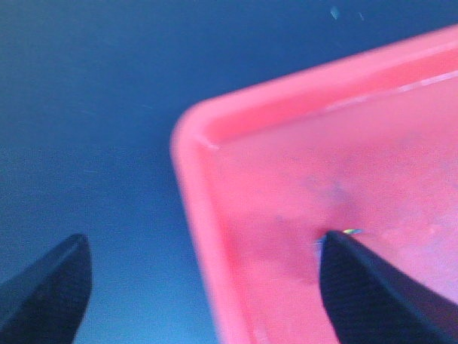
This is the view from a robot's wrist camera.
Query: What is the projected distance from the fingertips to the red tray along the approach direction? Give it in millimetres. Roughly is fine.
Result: Approx. 183 millimetres
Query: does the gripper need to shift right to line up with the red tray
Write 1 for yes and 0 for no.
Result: 1
